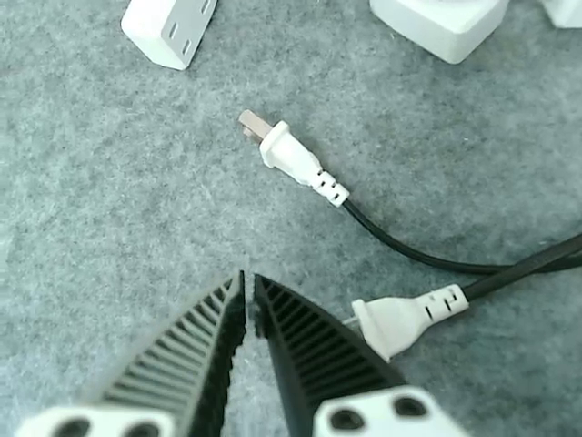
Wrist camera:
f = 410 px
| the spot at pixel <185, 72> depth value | 161 millimeters |
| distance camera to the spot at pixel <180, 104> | 161 millimeters |
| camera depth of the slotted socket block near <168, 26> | 146 millimeters |
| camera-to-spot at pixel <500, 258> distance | 137 millimeters |
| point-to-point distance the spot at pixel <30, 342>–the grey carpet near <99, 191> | 64 millimeters |
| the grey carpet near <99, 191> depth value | 162 millimeters |
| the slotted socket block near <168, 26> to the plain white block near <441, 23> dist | 92 millimeters |
